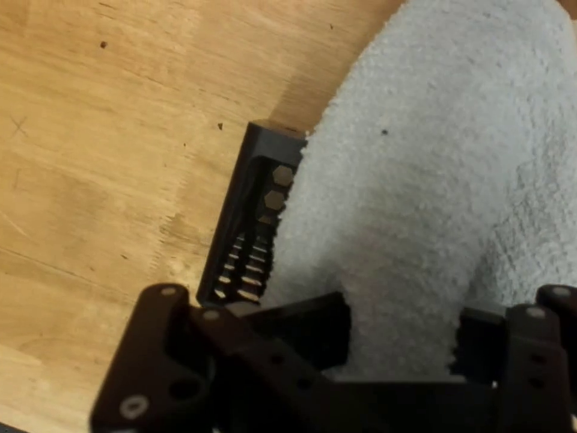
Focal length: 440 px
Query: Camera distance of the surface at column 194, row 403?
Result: 86mm.
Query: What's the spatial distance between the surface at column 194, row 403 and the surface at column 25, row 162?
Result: 284mm.
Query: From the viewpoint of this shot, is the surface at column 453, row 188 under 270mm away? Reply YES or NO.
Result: YES.
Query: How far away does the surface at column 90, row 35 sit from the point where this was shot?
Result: 284mm.
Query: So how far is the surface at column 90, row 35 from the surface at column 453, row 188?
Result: 261mm.
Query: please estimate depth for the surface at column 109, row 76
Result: 290mm.
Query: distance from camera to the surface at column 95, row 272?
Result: 321mm.
